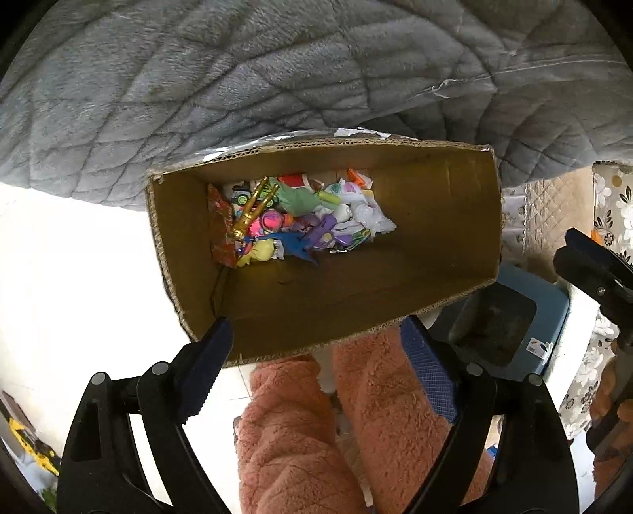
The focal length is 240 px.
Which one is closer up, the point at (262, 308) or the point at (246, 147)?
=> Closer: the point at (246, 147)
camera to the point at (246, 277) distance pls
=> Maybe 16.2in.
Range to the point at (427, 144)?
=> Depth: 7.7in.
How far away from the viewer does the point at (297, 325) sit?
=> Approximately 10.0in.
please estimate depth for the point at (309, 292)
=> Estimated at 13.3in.
